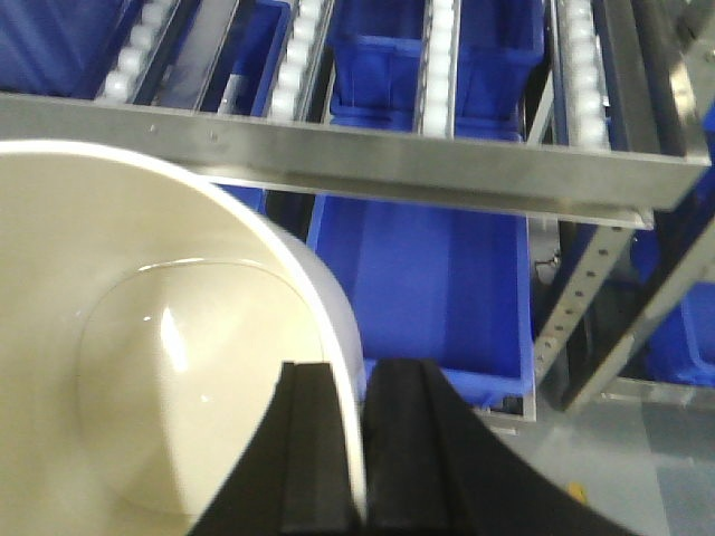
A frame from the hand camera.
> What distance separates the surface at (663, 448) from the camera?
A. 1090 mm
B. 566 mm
A
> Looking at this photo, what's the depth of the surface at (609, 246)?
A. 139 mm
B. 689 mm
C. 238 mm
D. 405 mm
B
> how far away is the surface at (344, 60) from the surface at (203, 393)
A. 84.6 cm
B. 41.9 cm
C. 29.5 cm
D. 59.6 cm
A
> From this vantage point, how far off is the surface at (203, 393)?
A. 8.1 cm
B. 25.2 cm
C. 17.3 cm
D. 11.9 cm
C
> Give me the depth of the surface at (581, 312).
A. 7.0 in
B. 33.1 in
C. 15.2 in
B
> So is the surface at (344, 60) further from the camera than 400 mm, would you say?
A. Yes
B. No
A
